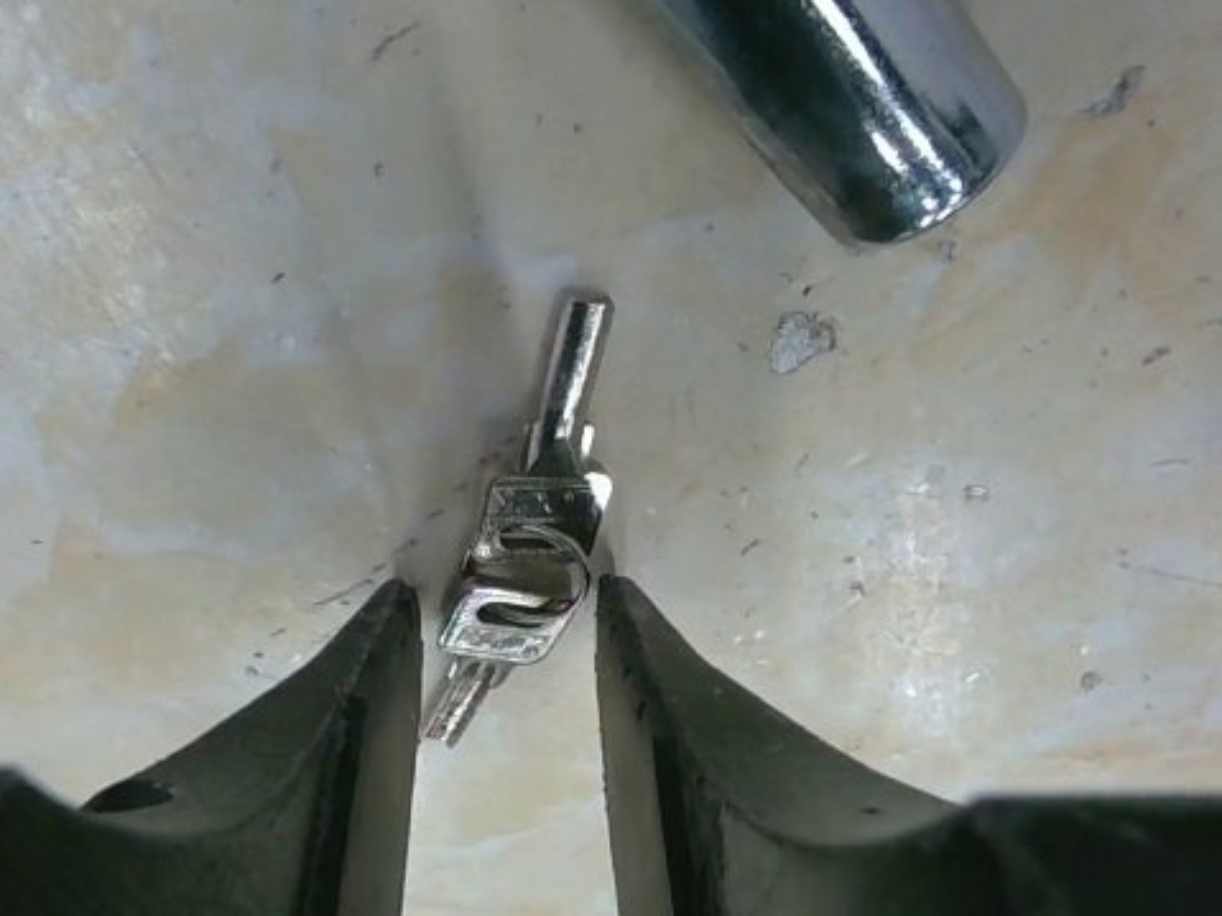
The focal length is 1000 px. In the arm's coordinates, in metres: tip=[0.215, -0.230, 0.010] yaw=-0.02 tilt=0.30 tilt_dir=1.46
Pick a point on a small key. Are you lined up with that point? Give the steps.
Small key: at (524, 588)
Going straight down, the gripper lands at: (511, 604)
Offset right in the image ~ 0.002 m
Offset up in the image ~ 0.004 m
Image right, in the arm's axes = (cos(yaw), sin(yaw)) = (cos(-0.02), sin(-0.02)) = (1.000, -0.020)
Image up, in the arm's axes = (-sin(yaw), cos(yaw)) = (0.020, 1.000)
Move = offset right * image right + offset up * image up = 0.002 * (1.000, -0.020) + 0.004 * (0.020, 1.000) = (0.002, 0.004) m
New position = tip + move = (0.215, -0.230) + (0.002, 0.004) = (0.217, -0.226) m
Length of the move = sqrt(0.002**2 + 0.004**2) = 0.004 m
Lined up (within 0.02 m)? 0.004 < 0.02, so yes
